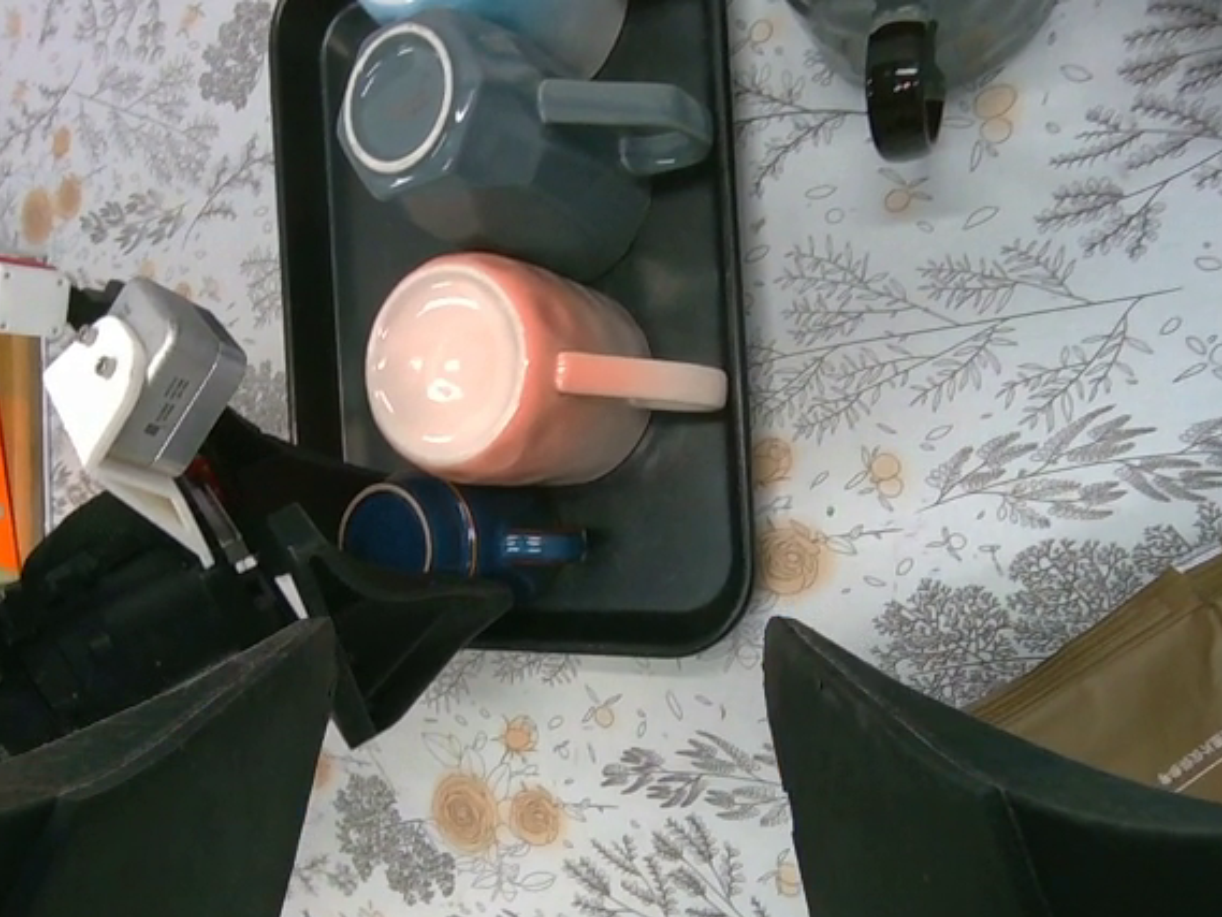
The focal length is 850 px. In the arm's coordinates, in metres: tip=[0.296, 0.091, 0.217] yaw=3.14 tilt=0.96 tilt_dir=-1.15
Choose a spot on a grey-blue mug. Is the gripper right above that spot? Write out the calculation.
Grey-blue mug: at (479, 140)
Going straight down, the gripper lands at: (824, 563)
Error right in the picture ≈ -0.086 m
Error up in the picture ≈ 0.141 m
Picture right, in the arm's axes = (cos(yaw), sin(yaw)) = (cos(3.14), sin(3.14)) = (-1.000, 0.002)
Picture up, in the arm's axes = (-sin(yaw), cos(yaw)) = (-0.002, -1.000)
Move = error right · picture right + error up · picture up = -0.086 · (-1.000, 0.002) + 0.141 · (-0.002, -1.000) = (0.086, -0.141) m
Goal = tip + move = (0.296, 0.091) + (0.086, -0.141) = (0.382, -0.050) m
Length of the move = √(0.086² + (-0.141)²) = 0.165 m
Lined up (within 0.02 m)? 0.165 ≥ 0.02, so no
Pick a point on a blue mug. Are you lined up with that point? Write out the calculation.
Blue mug: at (430, 531)
Going straight down, the gripper lands at: (824, 563)
Error right in the picture ≈ -0.127 m
Error up in the picture ≈ 0.012 m
Picture right, in the arm's axes = (cos(yaw), sin(yaw)) = (cos(3.14), sin(3.14)) = (-1.000, 0.002)
Picture up, in the arm's axes = (-sin(yaw), cos(yaw)) = (-0.002, -1.000)
Move = error right · picture right + error up · picture up = -0.127 · (-1.000, 0.002) + 0.012 · (-0.002, -1.000) = (0.127, -0.012) m
Goal = tip + move = (0.296, 0.091) + (0.127, -0.012) = (0.423, 0.079) m
Length of the move = √(0.127² + (-0.012)²) = 0.128 m
Lined up (within 0.02 m)? 0.128 ≥ 0.02, so no
